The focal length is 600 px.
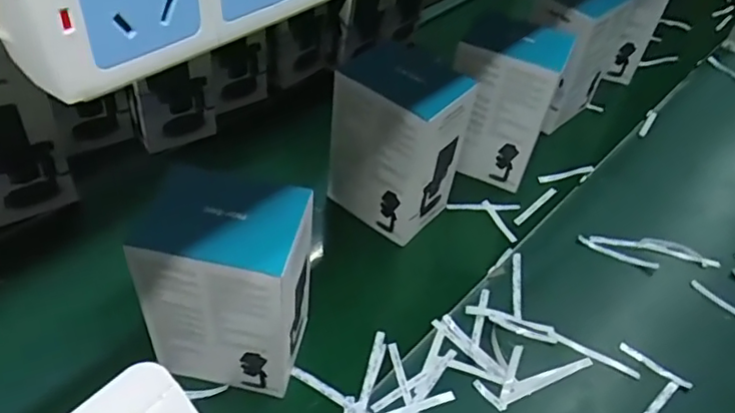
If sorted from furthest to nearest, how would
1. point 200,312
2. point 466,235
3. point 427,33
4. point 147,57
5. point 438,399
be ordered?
point 427,33 → point 466,235 → point 438,399 → point 200,312 → point 147,57

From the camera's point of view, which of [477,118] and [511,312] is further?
[477,118]

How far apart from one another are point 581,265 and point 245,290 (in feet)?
1.679

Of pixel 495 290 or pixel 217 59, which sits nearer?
pixel 495 290

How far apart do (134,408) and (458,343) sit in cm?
49.0

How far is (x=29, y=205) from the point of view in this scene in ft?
2.656

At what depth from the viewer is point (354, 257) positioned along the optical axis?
3.103ft

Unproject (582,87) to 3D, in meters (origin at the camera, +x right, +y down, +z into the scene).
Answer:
(0.389, -0.215, 1.087)

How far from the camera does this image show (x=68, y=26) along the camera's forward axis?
0.150 meters

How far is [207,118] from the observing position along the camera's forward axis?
960 millimetres

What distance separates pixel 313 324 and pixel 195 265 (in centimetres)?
46.2

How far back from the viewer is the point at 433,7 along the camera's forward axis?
140.3cm

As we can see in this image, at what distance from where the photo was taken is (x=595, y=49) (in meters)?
1.038

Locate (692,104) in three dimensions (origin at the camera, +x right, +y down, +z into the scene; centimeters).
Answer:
(70.4, -22.0, 130.1)

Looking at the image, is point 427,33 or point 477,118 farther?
point 427,33

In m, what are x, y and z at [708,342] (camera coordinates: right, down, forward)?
(0.447, 0.178, 0.786)

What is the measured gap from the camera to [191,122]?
0.941 meters

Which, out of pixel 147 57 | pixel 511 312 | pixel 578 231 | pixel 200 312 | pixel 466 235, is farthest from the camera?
pixel 466 235

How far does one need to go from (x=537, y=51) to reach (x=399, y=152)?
26.3 centimetres

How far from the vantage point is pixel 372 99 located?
75.4cm

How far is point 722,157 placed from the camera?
1.205m

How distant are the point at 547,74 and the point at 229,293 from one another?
529 millimetres

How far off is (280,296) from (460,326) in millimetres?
303
